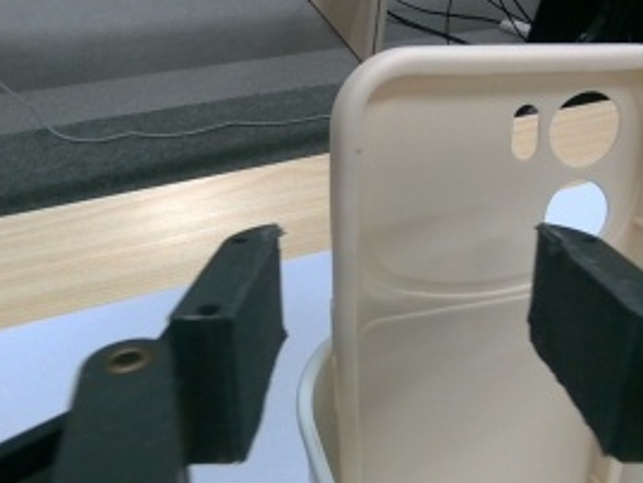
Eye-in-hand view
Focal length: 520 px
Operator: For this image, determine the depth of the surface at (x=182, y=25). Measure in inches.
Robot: About 49.8 inches from the camera.
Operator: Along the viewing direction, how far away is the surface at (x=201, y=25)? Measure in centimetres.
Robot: Approximately 127.3 centimetres.
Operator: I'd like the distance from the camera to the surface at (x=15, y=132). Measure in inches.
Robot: The surface at (x=15, y=132) sits about 44.7 inches away.
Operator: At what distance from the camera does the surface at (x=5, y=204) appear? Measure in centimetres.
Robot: Looks like 113.0 centimetres.
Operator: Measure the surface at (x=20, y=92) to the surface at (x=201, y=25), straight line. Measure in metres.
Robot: approx 0.430 metres
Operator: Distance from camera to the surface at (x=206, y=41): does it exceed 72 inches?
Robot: no
